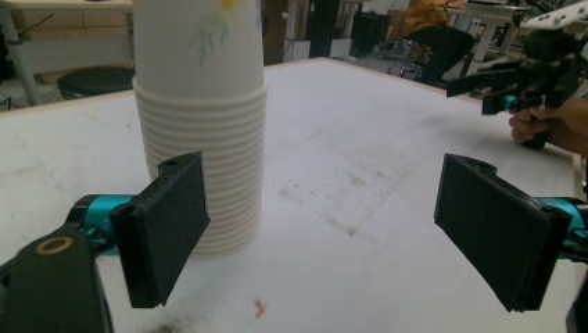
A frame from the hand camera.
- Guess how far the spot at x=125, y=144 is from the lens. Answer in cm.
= 30.1
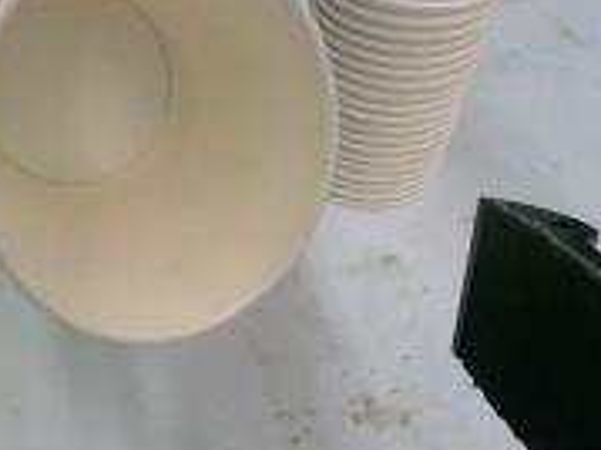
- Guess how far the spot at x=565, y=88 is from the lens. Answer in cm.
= 43.3
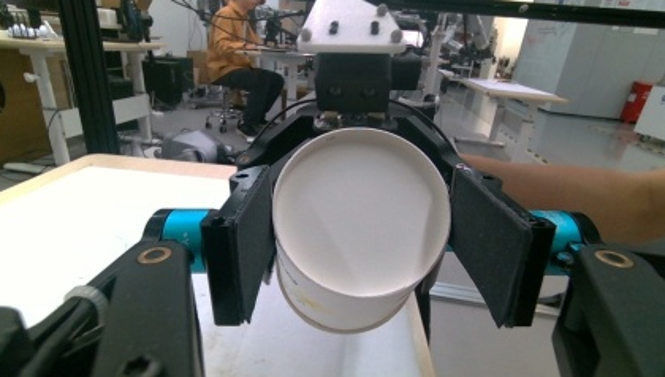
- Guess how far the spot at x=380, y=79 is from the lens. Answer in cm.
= 17.7
